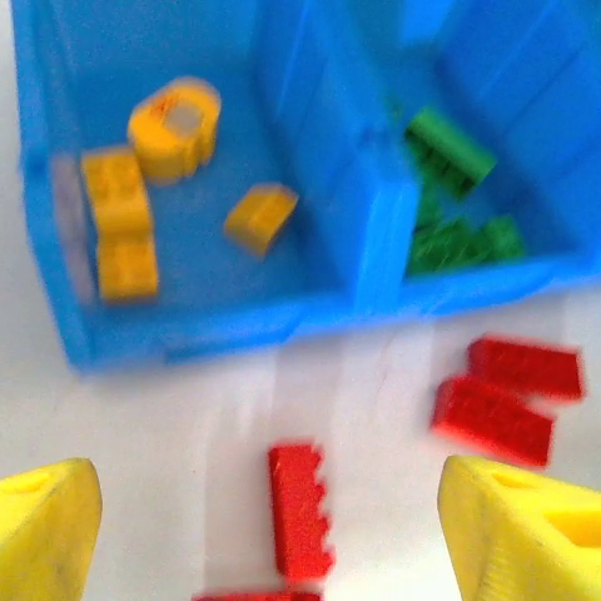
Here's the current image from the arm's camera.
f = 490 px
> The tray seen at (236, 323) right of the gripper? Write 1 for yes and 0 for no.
0
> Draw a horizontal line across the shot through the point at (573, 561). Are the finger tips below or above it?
The finger tips appear above the point at (573, 561) in the shot.
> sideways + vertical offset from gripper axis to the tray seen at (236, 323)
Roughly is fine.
Left by 1 centimeter / down by 4 centimeters.
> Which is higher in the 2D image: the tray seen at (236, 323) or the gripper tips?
The tray seen at (236, 323) is higher in the 2D image.
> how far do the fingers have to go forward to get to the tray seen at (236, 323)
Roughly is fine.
14 centimeters.
